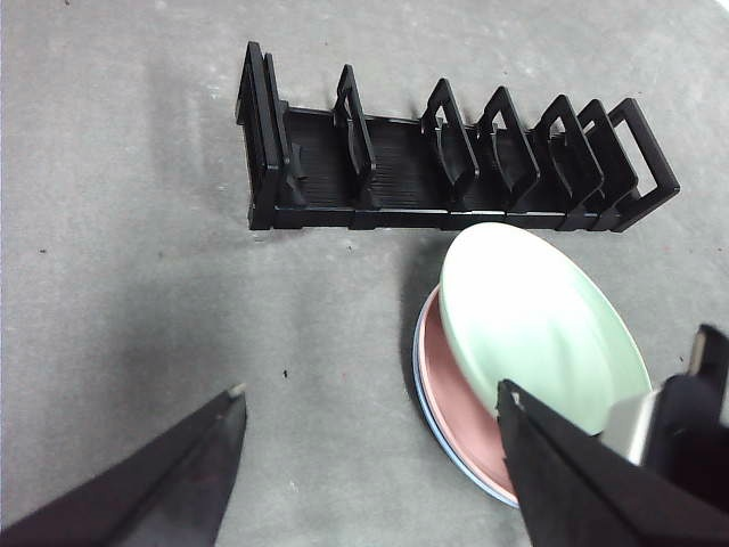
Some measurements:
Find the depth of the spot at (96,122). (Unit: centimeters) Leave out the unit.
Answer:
40.1
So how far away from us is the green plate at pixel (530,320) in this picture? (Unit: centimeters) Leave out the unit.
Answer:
40.9
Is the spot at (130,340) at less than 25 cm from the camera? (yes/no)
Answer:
No.
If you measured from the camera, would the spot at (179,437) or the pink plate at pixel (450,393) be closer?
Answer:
spot at (179,437)
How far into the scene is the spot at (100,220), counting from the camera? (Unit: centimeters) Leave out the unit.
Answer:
36.7
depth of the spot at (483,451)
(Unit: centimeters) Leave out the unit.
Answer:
38.2
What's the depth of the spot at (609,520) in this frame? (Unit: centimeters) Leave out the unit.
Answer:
7.4
